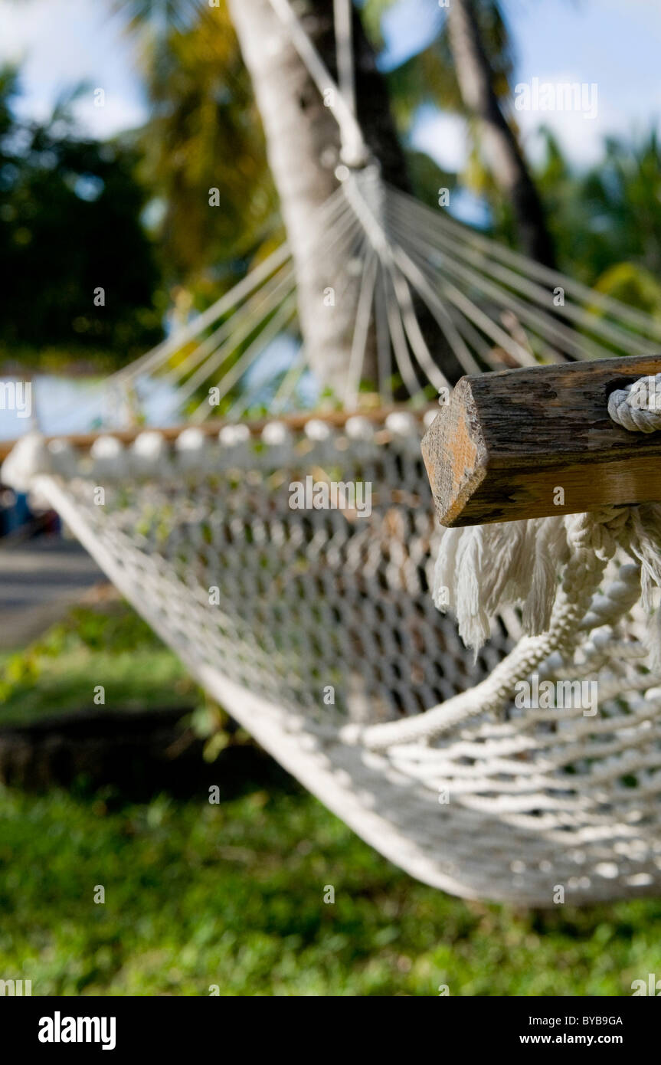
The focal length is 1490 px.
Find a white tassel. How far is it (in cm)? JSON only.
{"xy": [499, 573], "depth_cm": 66.5}
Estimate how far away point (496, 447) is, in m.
0.567
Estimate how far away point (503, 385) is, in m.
0.574
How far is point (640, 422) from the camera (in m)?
0.561
